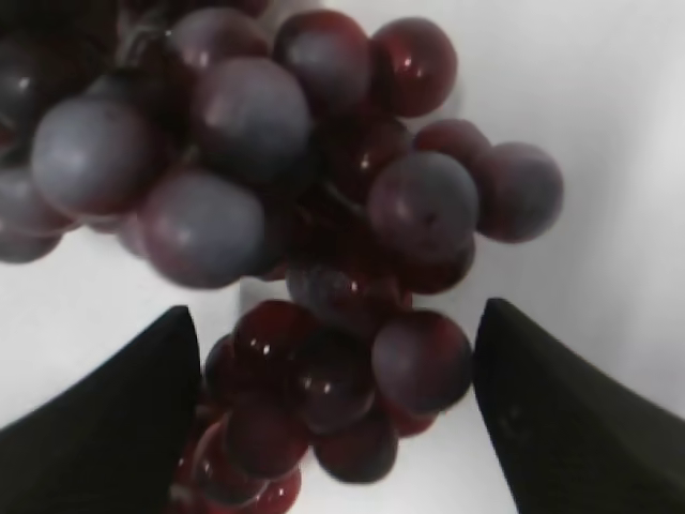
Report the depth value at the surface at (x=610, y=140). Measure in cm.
12.6 centimeters
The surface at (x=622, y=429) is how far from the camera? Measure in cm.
7.1 centimeters
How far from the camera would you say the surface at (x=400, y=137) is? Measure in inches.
3.3 inches
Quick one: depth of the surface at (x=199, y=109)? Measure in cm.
6.0 centimeters
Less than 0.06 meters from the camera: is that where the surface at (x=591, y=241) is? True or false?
false
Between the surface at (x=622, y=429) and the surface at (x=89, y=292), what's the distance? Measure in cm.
12.8 centimeters
